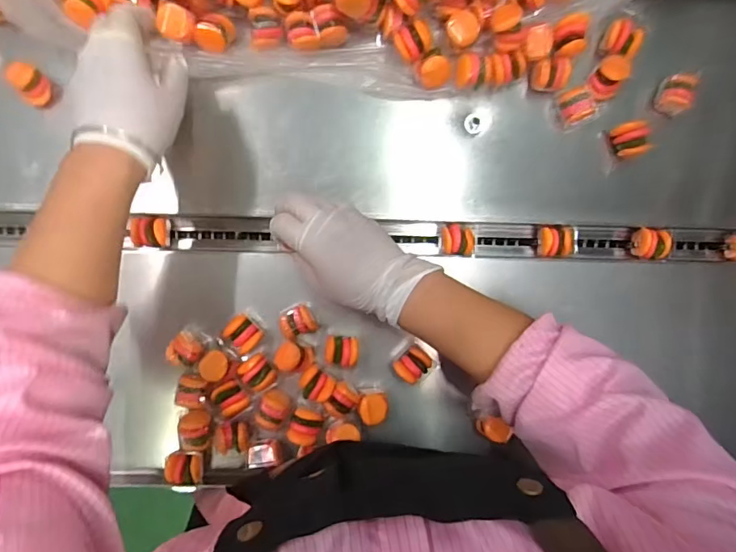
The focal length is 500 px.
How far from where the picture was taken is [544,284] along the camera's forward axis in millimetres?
1104

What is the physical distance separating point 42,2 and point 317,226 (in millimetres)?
287

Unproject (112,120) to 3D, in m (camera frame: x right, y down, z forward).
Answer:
(-0.187, -0.112, 0.375)

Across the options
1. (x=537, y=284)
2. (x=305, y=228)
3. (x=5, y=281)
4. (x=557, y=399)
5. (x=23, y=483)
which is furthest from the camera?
(x=537, y=284)

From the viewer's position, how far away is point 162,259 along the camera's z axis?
1.595ft

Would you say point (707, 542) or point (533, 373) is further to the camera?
point (533, 373)

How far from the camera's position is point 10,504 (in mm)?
262

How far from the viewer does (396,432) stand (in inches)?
20.09

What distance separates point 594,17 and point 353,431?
18.26 inches

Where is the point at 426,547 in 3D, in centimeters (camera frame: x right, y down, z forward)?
(3.2, 14.7, 26.2)

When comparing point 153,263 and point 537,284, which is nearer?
point 153,263

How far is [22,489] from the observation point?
0.276 meters

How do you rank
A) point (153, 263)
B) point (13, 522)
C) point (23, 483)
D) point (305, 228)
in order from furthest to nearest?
point (153, 263) → point (305, 228) → point (23, 483) → point (13, 522)

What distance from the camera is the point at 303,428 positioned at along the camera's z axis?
0.484m

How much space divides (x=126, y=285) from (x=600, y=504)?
1.457ft

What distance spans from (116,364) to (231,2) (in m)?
0.365

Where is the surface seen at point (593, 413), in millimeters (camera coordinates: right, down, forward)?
(162, 99, 353)

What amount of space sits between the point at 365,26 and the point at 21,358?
1.328 ft

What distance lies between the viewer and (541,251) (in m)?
0.518

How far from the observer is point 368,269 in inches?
16.35

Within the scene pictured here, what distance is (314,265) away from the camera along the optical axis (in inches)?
16.83

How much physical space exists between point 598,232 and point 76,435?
533 millimetres

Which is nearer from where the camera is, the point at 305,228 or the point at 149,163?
the point at 149,163
